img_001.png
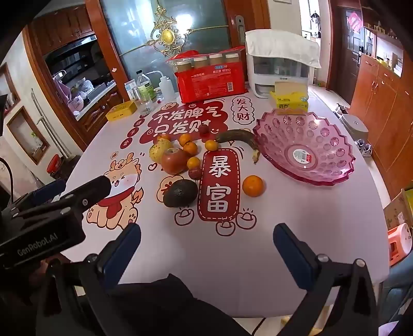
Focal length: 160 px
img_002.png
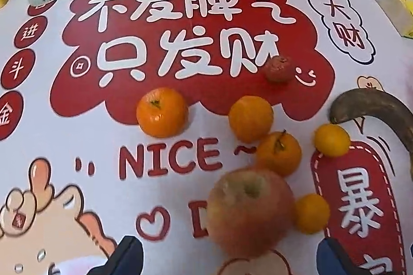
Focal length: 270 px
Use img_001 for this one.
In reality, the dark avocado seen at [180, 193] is 7 cm wide.
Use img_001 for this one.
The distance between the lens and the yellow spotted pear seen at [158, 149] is 40 cm.
